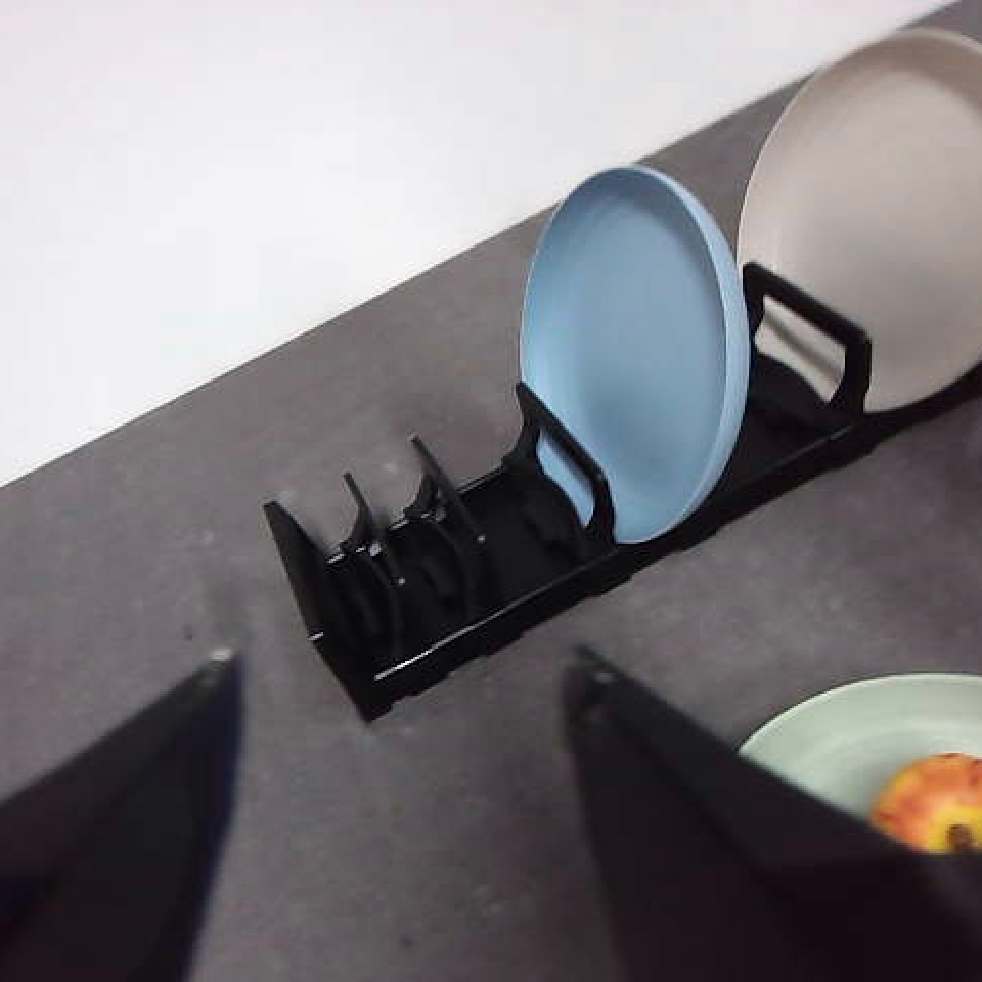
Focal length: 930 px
> In the image from the wrist camera, what shift lines the gripper up on the apple near (960,805)?
Move 19.4 cm to the right and 14.4 cm down to align with the apple near (960,805).
> Relative to the gripper, how far over to the left or right is the blue plate near (635,348)?
Approximately 13.1 cm to the right.
> What's the depth to the apple near (960,805)?
32.6 cm.
